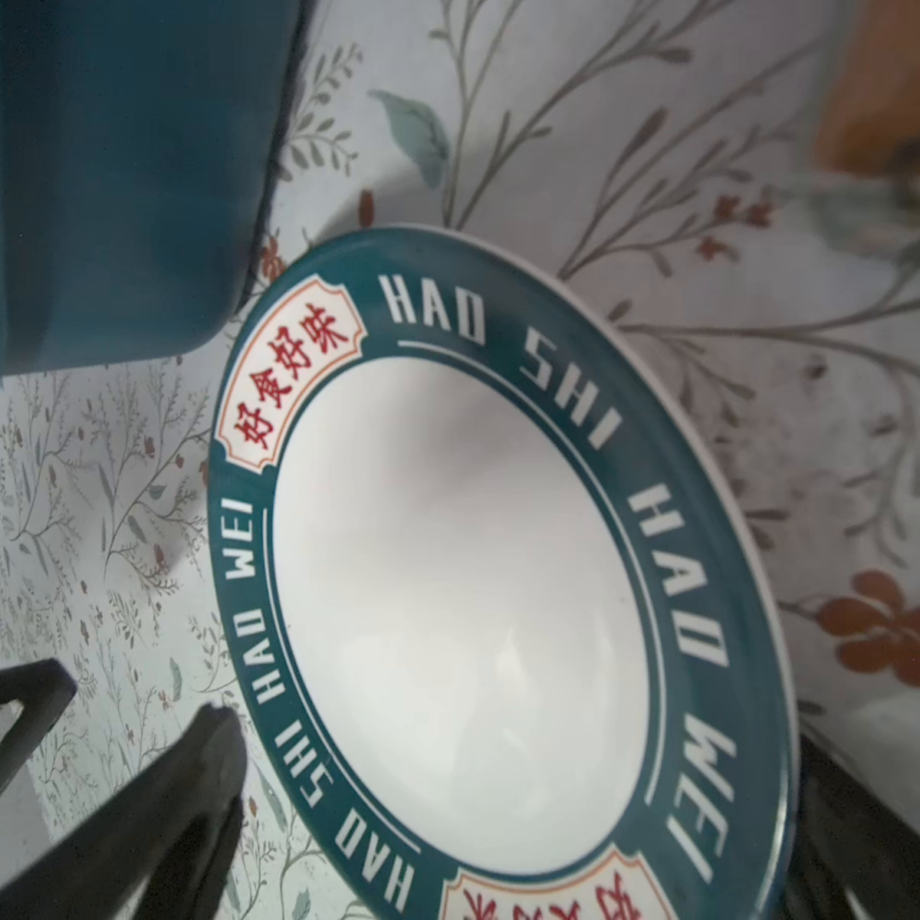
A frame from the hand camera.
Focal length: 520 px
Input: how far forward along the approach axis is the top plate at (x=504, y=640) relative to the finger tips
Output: 1.2 in ahead.
